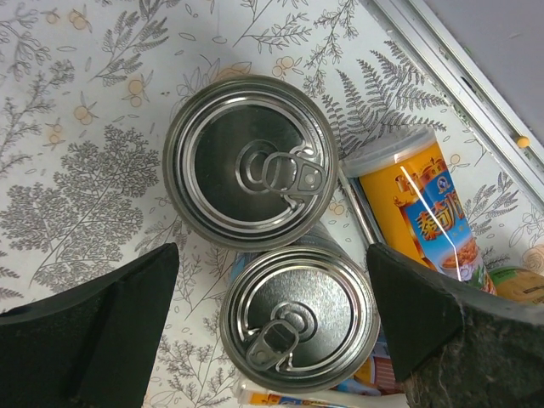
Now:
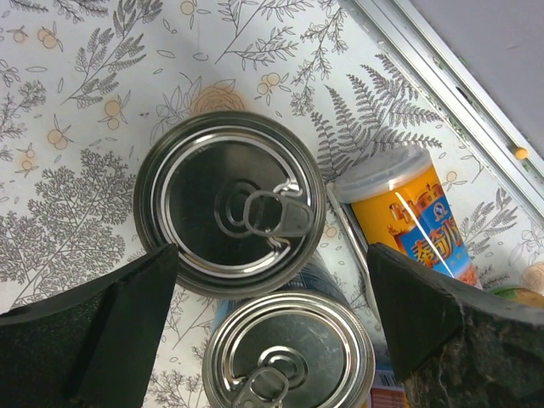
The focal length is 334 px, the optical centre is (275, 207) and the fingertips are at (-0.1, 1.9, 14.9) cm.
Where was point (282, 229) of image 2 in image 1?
[297, 188]
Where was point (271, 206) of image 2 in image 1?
[287, 166]
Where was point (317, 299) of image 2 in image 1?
[327, 256]
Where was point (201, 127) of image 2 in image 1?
[225, 92]
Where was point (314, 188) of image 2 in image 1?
[327, 149]
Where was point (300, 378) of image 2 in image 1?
[310, 332]
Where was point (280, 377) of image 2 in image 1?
[291, 330]
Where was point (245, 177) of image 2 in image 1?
[264, 139]
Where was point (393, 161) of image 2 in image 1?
[399, 139]
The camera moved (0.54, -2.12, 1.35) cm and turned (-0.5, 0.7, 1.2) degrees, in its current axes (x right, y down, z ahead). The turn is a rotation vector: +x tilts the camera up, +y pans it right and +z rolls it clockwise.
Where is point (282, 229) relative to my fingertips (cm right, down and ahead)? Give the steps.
In image 1: (297, 188)
Lens distortion: small
Without the rotation = (297, 188) rotated by (0.5, -0.7, -1.2) degrees = (292, 185)
Shift in y = 185 - 229 = -44 px
Pixels from centre = 185 - 207 = -22 px
Depth = (focal length * move down - pixels from centre * move ahead) / shift = (334 * (-2.12) - (-22) * 1.35) / (-44) = (-708.08 - (-29.7)) / (-44) = -678.38 / (-44) = 15.4 cm
Right of the camera = (x - centre x) * depth / focal length = (282 - 275) * 15.4 / 334 = 0.3 cm
Down from the camera = (y - centre y) * depth / focal length = (229 - 207) * 15.4 / 334 = 1.0 cm
Offset = (right, down, depth) - fingertips = (0.3, 1.0, 15.4) - (-0.1, 1.9, 14.9) = (0.4, -0.9, 0.5) cm
Is that point where the fingertips would close? maybe
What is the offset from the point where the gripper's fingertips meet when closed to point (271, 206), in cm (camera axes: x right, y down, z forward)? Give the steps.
In image 1: (287, 166)
Lens distortion: small
Without the rotation = (287, 166) rotated by (0.5, -0.7, -1.2) degrees = (282, 163)
Shift in y = 163 - 206 = -43 px
Pixels from centre = 163 - 207 = -44 px
Depth = (focal length * move down - pixels from centre * move ahead) / shift = (334 * (-2.12) - (-44) * 1.35) / (-43) = (-708.08 - (-59.4)) / (-43) = -648.68 / (-43) = 15.1 cm
Right of the camera = (x - centre x) * depth / focal length = (271 - 275) * 15.1 / 334 = -0.2 cm
Down from the camera = (y - centre y) * depth / focal length = (206 - 207) * 15.1 / 334 = 0.0 cm
Offset = (right, down, depth) - fingertips = (-0.2, 0.0, 15.1) - (-0.1, 1.9, 14.9) = (-0.1, -1.9, 0.2) cm
Is that point where the fingertips would close? no
